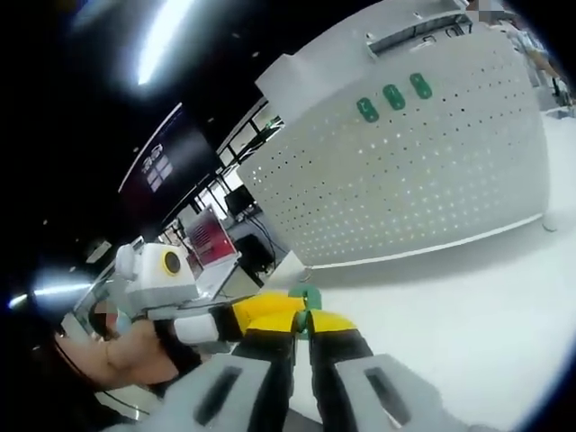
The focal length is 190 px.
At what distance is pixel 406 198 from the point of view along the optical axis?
31.5cm

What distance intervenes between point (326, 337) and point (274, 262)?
9.149 ft

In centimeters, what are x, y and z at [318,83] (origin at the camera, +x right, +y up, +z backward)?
(27.2, 203.6, -226.4)

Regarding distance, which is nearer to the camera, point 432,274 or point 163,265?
point 163,265

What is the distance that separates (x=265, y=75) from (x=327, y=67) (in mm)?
981

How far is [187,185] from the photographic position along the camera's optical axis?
2.076ft

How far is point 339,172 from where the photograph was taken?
1.163 feet

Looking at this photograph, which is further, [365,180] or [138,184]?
[138,184]

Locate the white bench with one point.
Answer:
[468, 296]

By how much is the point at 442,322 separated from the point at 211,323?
31.3 cm

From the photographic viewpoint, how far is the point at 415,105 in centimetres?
21.5

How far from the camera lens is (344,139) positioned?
1.020ft

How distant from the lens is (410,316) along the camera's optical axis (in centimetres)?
25.6

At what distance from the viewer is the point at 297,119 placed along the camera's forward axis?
328mm

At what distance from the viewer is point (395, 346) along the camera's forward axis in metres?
0.23

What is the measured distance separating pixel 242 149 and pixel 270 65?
2559mm

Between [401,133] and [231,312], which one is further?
[401,133]

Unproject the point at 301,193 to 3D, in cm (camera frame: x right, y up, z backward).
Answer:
(0.5, 6.4, -43.0)
